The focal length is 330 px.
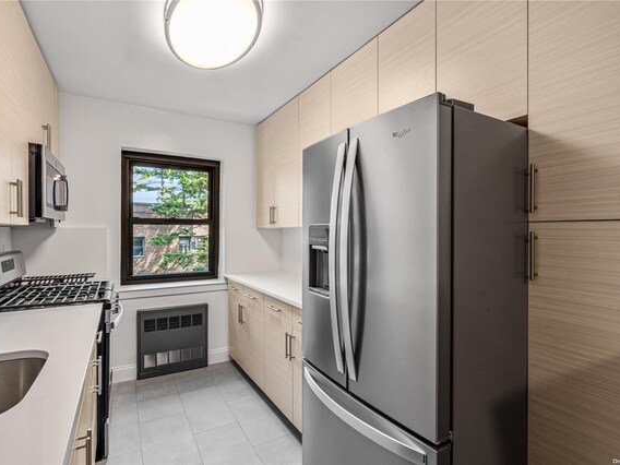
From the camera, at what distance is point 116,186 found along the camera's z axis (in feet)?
9.42

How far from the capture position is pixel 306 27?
71.8 inches

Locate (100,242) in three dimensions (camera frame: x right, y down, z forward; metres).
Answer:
(-1.76, 0.09, 2.75)

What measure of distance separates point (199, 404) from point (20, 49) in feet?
7.95

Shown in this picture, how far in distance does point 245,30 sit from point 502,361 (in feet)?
5.73

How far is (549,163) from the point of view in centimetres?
116

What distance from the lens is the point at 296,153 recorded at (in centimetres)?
274

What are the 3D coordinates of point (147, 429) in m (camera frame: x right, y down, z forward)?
(-1.06, 1.29, 2.15)

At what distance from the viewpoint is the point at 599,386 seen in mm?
1032

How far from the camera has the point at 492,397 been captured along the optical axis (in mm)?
1105

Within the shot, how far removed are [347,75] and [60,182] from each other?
1.93 m

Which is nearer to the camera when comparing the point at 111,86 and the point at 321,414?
the point at 321,414

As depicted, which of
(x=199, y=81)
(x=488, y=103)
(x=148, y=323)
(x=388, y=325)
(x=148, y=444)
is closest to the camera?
(x=388, y=325)

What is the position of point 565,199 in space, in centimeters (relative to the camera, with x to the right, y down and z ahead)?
(85, -11, 112)

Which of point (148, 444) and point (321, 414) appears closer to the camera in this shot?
point (321, 414)

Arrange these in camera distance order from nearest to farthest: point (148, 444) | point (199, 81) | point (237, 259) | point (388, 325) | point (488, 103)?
point (388, 325) → point (488, 103) → point (148, 444) → point (199, 81) → point (237, 259)

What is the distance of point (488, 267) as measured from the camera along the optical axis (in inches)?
43.2

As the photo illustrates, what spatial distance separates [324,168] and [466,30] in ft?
2.69

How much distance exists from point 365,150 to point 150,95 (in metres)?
2.28

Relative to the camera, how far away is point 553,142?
1.15 meters

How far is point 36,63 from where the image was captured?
74.7 inches

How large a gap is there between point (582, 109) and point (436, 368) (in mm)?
938

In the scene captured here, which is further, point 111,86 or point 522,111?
point 111,86
